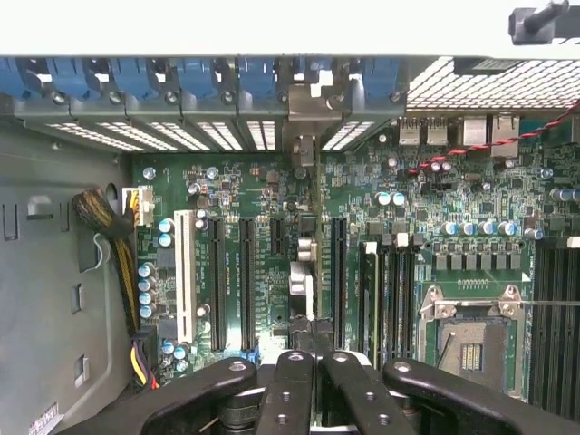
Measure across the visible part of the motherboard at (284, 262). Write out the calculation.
True size ≈ 27.3 cm
Opposite edges: (138, 264), (533, 261)
Size in the image = √((533 − 138)² + (264 − 261)²) = 395 px
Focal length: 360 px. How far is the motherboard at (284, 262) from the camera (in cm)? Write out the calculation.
Distance = focal length × true size / size in the image = 360 × 27.3 / 395 = 24.9 cm
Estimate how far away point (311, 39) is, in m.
0.088
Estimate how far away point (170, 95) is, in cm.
12.7
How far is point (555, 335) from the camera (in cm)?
25.1
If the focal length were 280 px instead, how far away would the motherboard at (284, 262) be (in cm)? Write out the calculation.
Distance = focal length × true size / size in the image = 280 × 27.3 / 395 = 19.4 cm
